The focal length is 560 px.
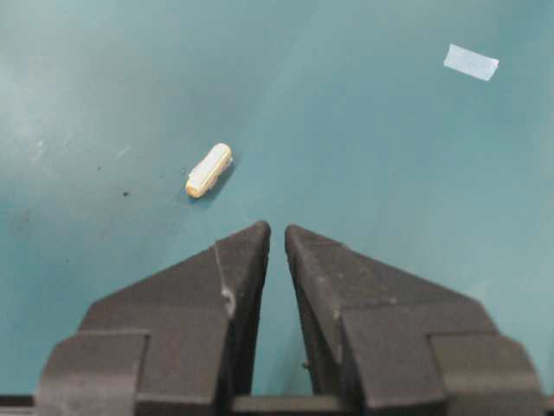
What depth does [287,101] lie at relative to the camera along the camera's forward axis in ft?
0.856

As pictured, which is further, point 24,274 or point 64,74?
point 64,74

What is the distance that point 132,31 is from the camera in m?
0.260

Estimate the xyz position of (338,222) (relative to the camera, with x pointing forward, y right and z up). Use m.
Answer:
(0.236, 0.027, -0.003)

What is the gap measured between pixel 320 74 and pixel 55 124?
12.5 cm

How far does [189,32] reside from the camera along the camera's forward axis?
0.880ft

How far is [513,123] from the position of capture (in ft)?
0.947

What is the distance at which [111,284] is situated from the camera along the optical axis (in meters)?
0.200

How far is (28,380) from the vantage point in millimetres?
178

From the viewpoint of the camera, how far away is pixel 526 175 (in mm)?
273

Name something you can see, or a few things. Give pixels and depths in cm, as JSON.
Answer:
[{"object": "rod", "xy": [209, 170], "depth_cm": 22.2}, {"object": "small pale-blue flat square", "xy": [472, 61], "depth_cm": 30.3}]

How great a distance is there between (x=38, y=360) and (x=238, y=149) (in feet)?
0.373

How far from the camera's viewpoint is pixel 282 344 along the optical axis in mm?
204

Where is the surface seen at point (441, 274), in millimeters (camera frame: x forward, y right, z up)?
(234, 70, -24)

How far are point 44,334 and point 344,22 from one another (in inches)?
8.38

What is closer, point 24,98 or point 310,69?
point 24,98

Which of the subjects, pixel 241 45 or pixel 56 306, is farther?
pixel 241 45

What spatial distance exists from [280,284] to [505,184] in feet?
0.413
